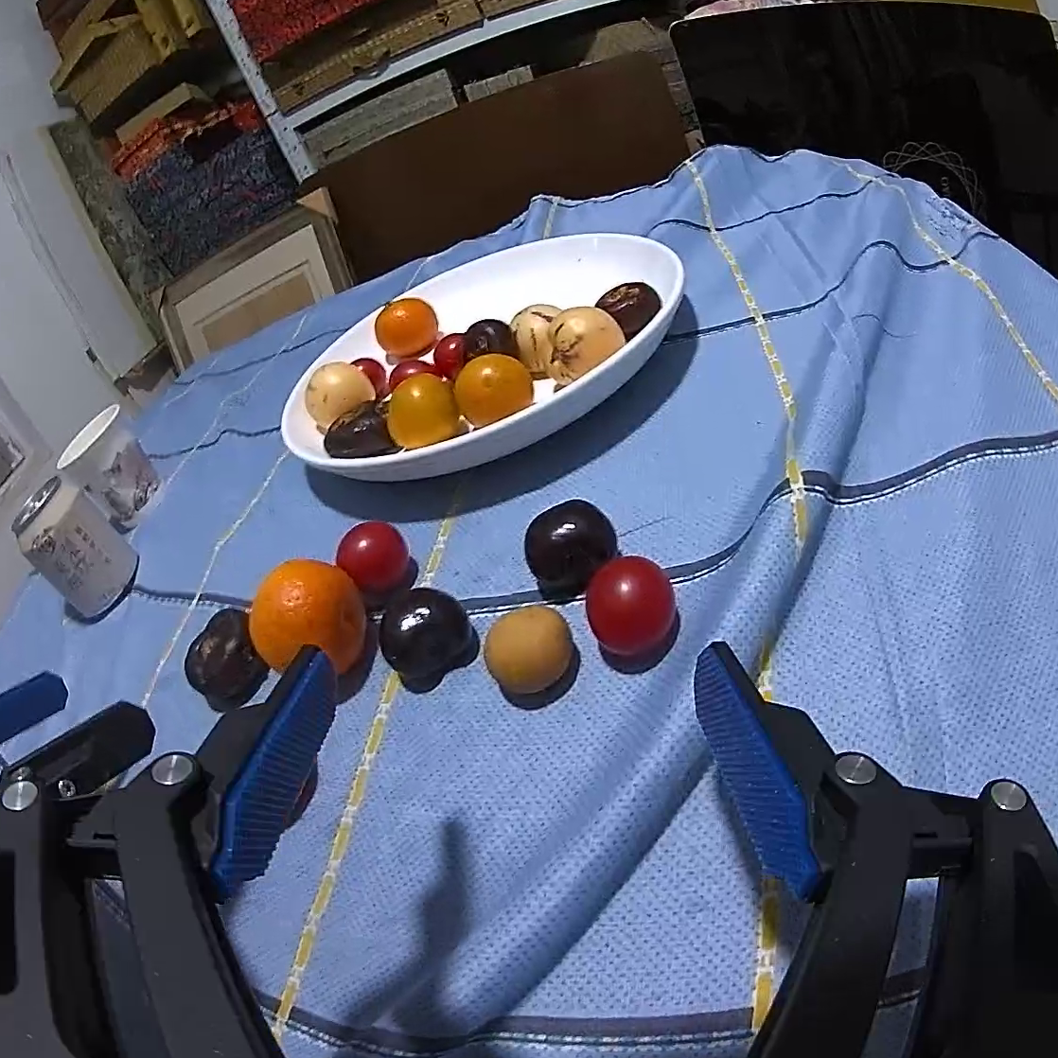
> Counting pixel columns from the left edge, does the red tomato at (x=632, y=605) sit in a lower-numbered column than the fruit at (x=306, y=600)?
no
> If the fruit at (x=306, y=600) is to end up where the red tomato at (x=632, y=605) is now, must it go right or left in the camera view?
right
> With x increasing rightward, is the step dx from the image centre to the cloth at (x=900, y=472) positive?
yes
